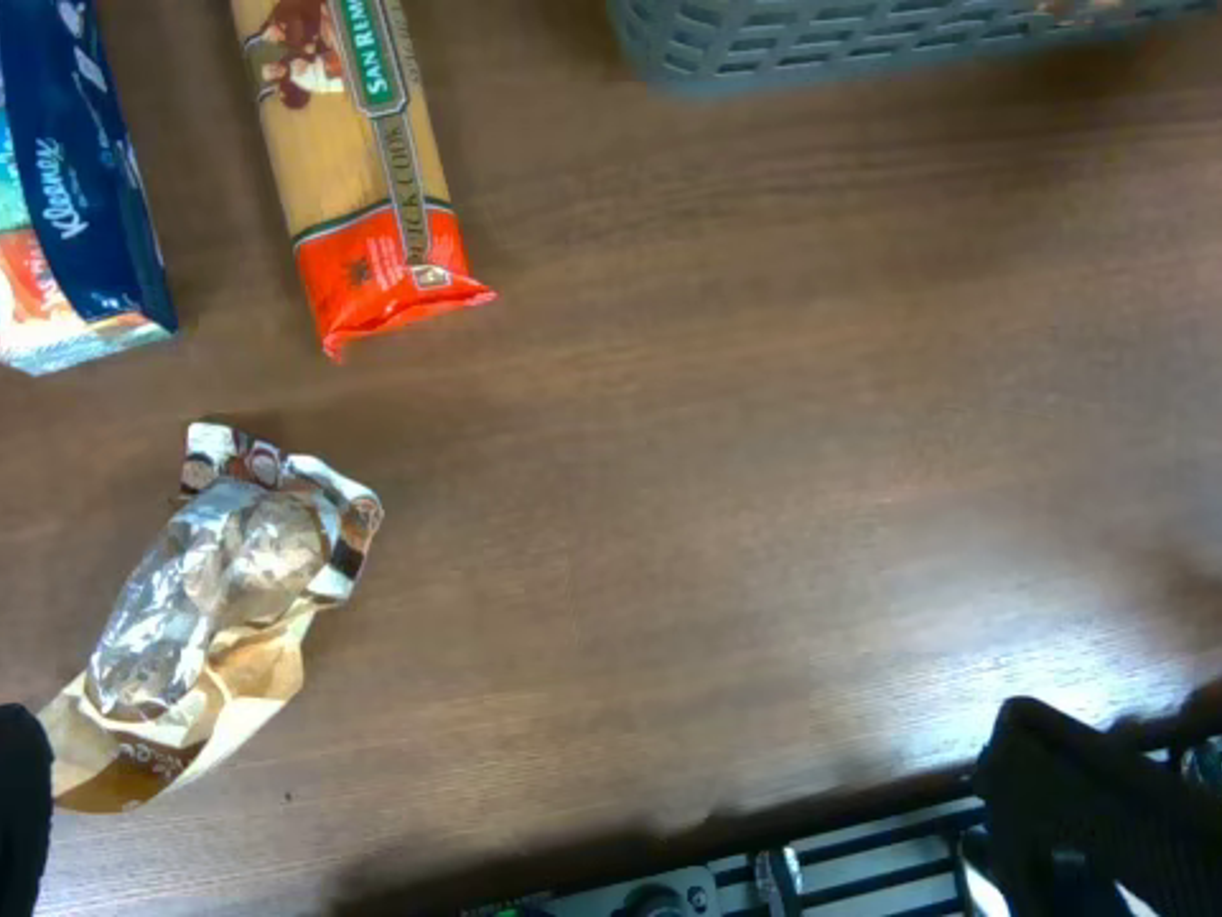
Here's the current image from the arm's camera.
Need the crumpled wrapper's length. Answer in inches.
7.1
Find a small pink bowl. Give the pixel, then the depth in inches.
not in view
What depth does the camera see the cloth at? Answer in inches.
not visible
